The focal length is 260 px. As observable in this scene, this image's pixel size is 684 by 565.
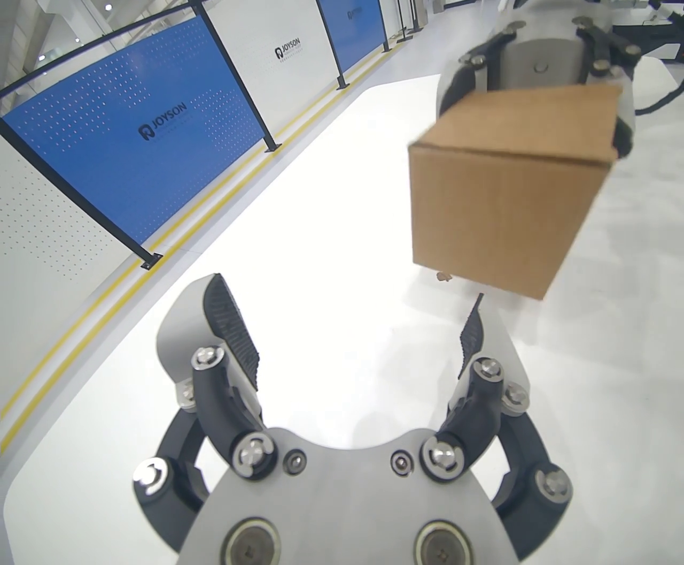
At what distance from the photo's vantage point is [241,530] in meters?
0.048

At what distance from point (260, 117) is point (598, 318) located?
264.7cm

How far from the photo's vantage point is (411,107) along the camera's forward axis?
0.483 meters

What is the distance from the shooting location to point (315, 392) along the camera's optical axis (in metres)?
0.202

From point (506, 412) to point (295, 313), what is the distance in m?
0.207

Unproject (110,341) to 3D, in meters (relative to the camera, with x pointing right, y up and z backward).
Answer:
(-1.347, -0.331, -1.376)

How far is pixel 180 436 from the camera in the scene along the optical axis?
0.077 metres

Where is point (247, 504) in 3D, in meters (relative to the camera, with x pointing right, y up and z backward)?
(-0.022, -0.047, -0.052)

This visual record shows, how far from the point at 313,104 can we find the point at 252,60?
779 mm

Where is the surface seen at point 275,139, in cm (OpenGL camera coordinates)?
(-68.9, 134.4, -236.7)

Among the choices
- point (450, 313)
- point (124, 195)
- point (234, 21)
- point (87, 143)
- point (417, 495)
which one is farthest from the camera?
point (234, 21)

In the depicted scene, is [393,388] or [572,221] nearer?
[572,221]

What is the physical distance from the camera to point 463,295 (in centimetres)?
21.4

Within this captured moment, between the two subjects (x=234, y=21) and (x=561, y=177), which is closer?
(x=561, y=177)

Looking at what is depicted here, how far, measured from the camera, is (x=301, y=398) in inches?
7.96

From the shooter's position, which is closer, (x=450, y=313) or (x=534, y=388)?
(x=534, y=388)

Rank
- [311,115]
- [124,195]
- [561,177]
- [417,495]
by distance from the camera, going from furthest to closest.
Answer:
[311,115] → [124,195] → [561,177] → [417,495]

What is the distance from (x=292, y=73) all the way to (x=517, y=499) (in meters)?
3.126

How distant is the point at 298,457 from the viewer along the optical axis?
2.39 inches

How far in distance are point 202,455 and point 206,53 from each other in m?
2.473

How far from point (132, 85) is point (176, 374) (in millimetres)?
2184

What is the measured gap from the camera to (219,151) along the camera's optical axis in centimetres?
196.9

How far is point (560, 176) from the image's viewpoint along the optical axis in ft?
0.309
